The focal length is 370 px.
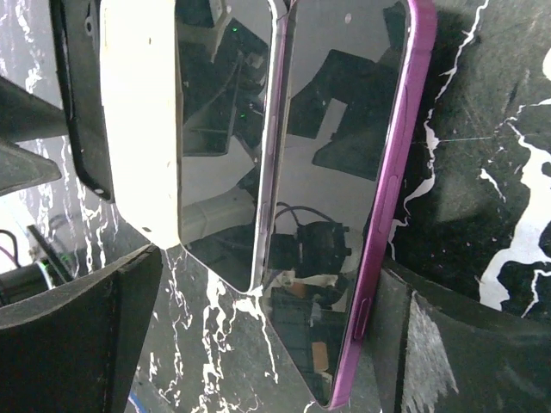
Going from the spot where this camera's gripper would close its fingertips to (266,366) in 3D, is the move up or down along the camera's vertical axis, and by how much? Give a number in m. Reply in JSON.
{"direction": "down", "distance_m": 0.075}

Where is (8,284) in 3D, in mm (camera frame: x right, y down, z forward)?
(-336, 98, 465)

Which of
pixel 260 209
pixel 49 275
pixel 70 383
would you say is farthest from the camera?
pixel 49 275

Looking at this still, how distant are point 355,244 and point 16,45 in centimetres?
43.3

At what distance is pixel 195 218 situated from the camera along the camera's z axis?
0.220m

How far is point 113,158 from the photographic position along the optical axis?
0.273m

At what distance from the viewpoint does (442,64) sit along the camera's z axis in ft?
0.374

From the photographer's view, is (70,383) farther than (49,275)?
No

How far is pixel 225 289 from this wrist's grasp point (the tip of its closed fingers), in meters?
0.090

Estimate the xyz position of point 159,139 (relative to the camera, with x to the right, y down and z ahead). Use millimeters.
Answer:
(-70, -41, 227)

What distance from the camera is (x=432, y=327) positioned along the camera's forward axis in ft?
0.263

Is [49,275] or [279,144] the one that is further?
[49,275]

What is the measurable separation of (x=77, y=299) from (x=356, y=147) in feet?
0.294

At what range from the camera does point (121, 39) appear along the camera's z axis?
23.0 centimetres

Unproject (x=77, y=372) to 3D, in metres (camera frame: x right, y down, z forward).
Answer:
(-0.046, 0.039, 0.087)

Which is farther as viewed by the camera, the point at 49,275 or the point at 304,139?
the point at 49,275

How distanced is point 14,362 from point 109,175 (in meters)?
0.258

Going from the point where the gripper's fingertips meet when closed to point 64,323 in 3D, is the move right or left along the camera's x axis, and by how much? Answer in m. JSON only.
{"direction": "left", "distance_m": 0.039}

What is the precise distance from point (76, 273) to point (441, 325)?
18.27 inches

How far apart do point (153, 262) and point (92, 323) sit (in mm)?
50

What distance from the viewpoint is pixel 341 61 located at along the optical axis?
12.0 centimetres

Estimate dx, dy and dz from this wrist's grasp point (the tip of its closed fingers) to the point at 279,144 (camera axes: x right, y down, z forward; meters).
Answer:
(0.009, -0.045, 0.004)

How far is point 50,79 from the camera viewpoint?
0.344m

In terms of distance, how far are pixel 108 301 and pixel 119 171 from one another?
0.191 metres

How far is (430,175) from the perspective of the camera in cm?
12.5

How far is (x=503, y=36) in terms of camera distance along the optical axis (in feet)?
0.334

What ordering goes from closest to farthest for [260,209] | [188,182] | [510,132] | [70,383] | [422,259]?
1. [70,383]
2. [510,132]
3. [422,259]
4. [260,209]
5. [188,182]
